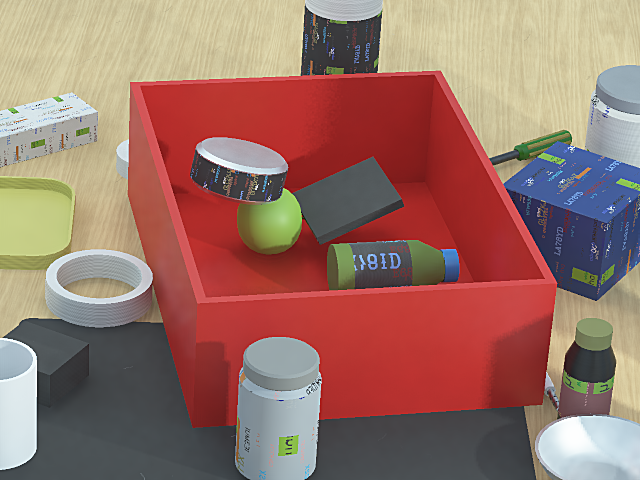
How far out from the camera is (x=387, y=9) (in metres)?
2.804

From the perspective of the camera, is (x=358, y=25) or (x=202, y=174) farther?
(x=358, y=25)

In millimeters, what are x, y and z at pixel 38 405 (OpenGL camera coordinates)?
(-234, -137, -2070)

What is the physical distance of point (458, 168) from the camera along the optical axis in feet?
7.596

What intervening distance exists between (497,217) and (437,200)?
0.211m

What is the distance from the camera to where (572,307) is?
226.0 centimetres

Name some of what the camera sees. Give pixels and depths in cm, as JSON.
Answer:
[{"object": "tile", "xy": [347, 200], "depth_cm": 228.8}]

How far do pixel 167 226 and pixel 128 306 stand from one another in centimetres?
9.0

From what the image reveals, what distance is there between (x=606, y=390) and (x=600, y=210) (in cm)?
24.9

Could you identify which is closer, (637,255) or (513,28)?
(637,255)

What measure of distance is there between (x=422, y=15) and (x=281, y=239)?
60.0 cm

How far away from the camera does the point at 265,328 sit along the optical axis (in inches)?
79.52

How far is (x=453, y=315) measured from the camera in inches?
80.72

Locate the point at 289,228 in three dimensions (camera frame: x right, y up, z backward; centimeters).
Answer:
(-2.8, 1.0, -227.0)

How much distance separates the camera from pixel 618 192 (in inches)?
89.79

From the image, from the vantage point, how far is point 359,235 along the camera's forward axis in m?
2.343

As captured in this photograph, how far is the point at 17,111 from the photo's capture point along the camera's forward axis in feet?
8.070

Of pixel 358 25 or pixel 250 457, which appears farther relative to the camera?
pixel 358 25
